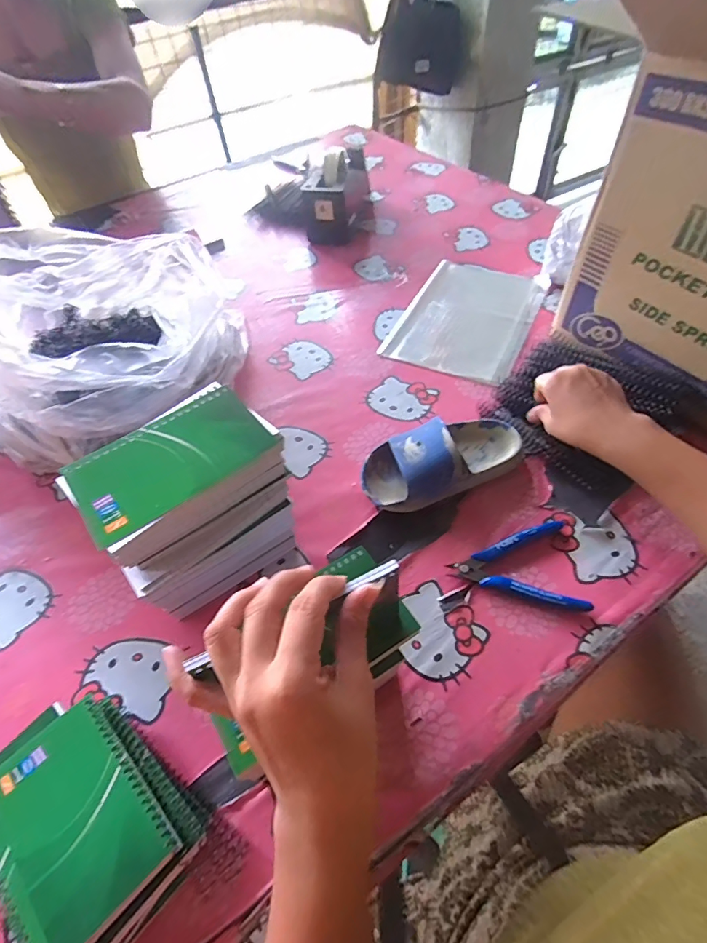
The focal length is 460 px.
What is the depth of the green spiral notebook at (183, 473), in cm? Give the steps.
Opposite edges: (88, 531), (273, 426)
Actual size across the line of sight ≈ 14.9 cm
Size in the image = sqrt((273 - 88)^2 + (531 - 426)^2) = 213 px
Distance from the camera = focal length * actual size / size in the image = 460 * 14.9 / 213 = 32.2 cm
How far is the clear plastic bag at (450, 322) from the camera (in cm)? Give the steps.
Opposite edges: (377, 352), (544, 292)
Actual size across the line of sight ≈ 25.9 cm
Size in the image = sqrt((544 - 377)^2 + (352 - 292)^2) = 177 px
Distance from the camera = focal length * actual size / size in the image = 460 * 25.9 / 177 = 67.3 cm
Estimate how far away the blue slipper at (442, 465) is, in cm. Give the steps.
Opposite edges: (363, 492), (515, 429)
Actual size across the line of sight ≈ 17.2 cm
Size in the image = sqrt((515 - 363)^2 + (492 - 429)^2) = 165 px
Distance from the camera = focal length * actual size / size in the image = 460 * 17.2 / 165 = 48.0 cm
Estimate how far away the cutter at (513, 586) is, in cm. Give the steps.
Opposite edges: (450, 565), (593, 608)
Actual size across the line of sight ≈ 13.5 cm
Size in the image = sqrt((593 - 450)^2 + (608 - 565)^2) = 149 px
Distance from the camera = focal length * actual size / size in the image = 460 * 13.5 / 149 = 41.7 cm
